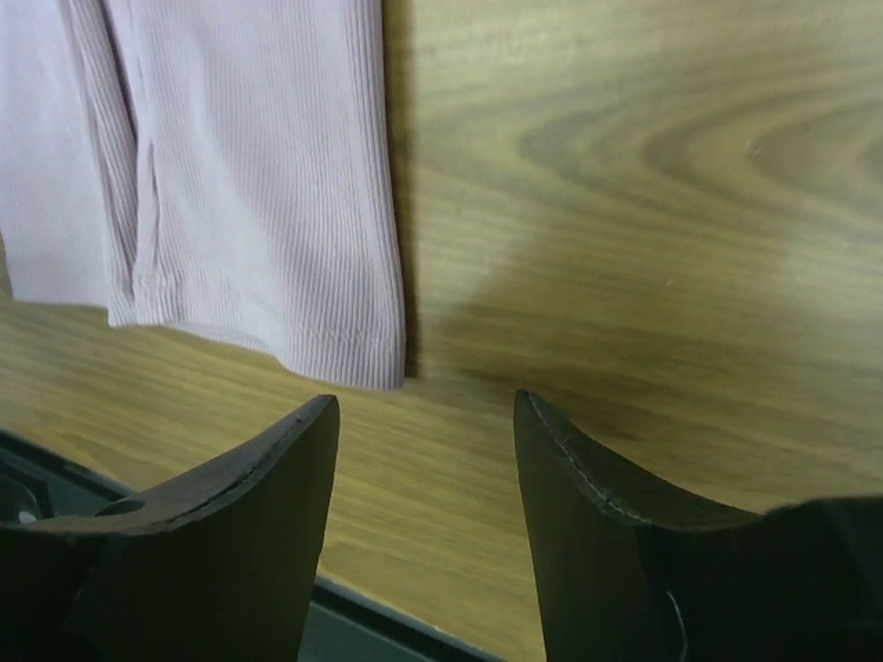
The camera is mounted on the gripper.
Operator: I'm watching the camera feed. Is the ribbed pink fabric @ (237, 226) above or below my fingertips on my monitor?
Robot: above
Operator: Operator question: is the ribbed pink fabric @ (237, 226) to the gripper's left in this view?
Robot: yes
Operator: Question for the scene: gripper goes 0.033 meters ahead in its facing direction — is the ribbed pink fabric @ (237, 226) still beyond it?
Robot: yes
